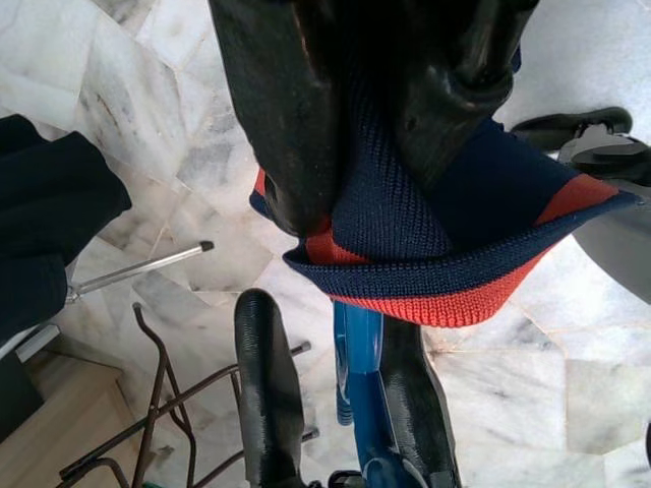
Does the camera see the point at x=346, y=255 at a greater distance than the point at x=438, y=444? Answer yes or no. no
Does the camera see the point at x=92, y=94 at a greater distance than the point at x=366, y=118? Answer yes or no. yes
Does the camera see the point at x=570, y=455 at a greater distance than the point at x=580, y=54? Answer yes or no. yes
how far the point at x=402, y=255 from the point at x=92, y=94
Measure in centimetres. ~114.6 centimeters
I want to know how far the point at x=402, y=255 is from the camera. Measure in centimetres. ~6.7 centimeters
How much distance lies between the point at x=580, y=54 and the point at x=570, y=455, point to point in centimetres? ~98.0 centimeters
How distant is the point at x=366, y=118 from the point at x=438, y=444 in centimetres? ~10.9 centimeters
